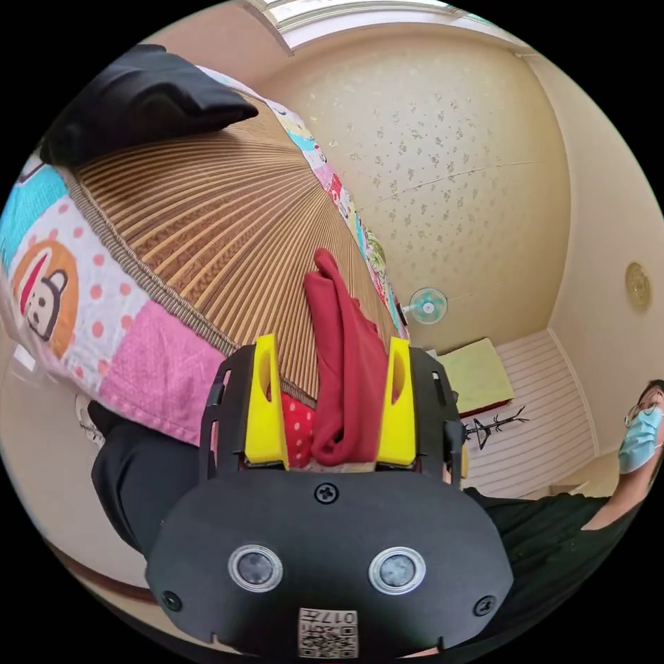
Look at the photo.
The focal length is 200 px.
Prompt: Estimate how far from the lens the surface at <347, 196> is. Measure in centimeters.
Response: 137.1 centimeters

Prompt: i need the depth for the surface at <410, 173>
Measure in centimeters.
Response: 125.7 centimeters

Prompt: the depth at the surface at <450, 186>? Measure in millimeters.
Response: 1270 millimeters

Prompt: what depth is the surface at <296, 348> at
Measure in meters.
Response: 0.247 meters

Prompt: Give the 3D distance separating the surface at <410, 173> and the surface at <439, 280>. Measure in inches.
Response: 46.7 inches

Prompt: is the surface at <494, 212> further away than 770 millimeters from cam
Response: yes

